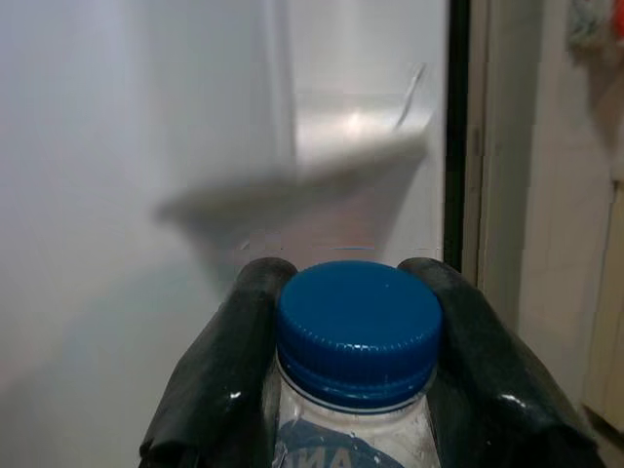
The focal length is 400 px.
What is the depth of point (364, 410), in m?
0.06
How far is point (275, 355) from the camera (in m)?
0.07
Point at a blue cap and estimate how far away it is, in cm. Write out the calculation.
Location: (358, 322)
Opposite edges: (277, 326), (437, 342)
Size in pixels = √((437 − 277)² + (342 − 326)²) = 161 px
Real size ≈ 2.6 cm
Distance = focal length × real size / size in pixels = 400 × 2.6 / 161 = 6.5 cm
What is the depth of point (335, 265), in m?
0.08
